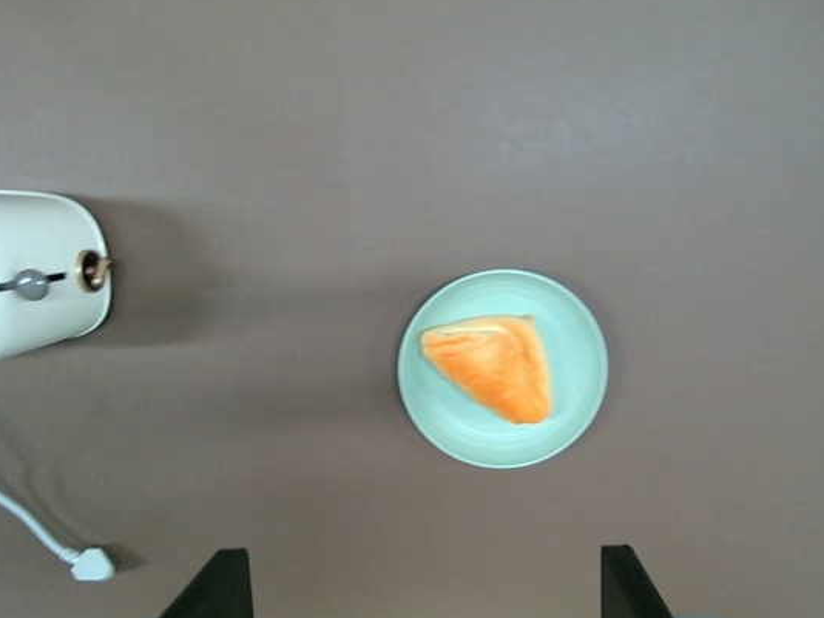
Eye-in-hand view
The side of the gripper that the button @ 30,285 is on is the left.
Looking down the gripper's axis, the fingertips are behind the button @ 30,285 by 302 millimeters.
In the wrist camera frame, the gripper points at the button @ 30,285 by going up.
